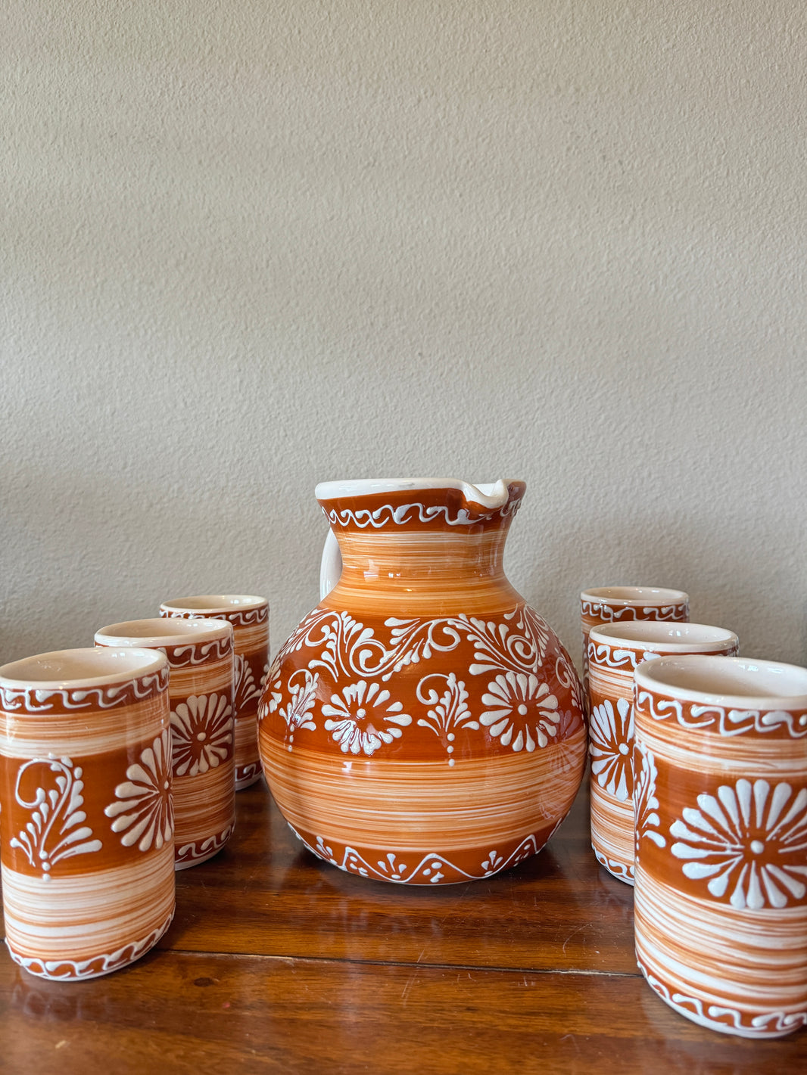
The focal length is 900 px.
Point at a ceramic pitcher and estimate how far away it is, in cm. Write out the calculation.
Location: (423, 694)
Edges: (416, 482), (429, 881)
Span in pixels = sqrt((429 - 416)**2 + (881 - 482)**2) = 399 px
Actual span ~ 22.5 cm
Distance from the camera = focal length * actual span / span in pixels = 900 * 22.5 / 399 = 50.8 cm
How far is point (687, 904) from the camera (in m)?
0.411
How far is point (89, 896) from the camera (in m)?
0.443
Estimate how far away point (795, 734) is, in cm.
39.5
